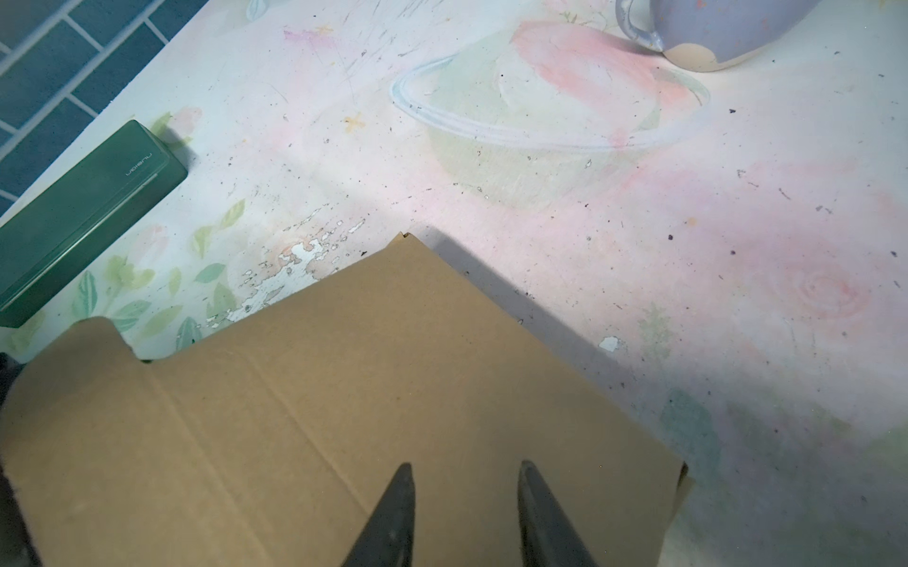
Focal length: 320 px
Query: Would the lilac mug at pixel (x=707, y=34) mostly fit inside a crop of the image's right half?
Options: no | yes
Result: yes
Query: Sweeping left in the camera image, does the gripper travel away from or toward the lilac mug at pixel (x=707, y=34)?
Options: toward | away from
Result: away from
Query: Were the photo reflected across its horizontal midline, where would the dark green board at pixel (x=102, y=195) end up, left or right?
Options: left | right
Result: left
